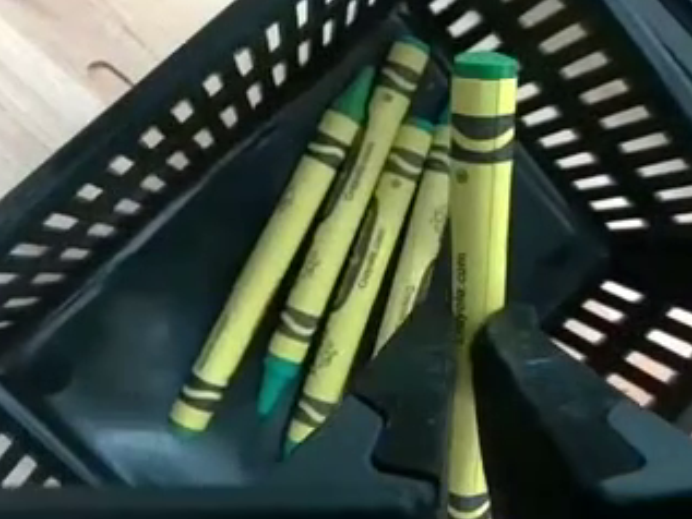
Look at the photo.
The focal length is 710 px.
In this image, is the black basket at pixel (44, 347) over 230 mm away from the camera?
no
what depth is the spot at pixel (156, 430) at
17 cm
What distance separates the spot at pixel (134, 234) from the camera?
16 cm
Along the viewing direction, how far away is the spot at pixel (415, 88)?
16 cm
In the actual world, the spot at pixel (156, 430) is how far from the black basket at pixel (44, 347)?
3 cm
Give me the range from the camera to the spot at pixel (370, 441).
7 cm
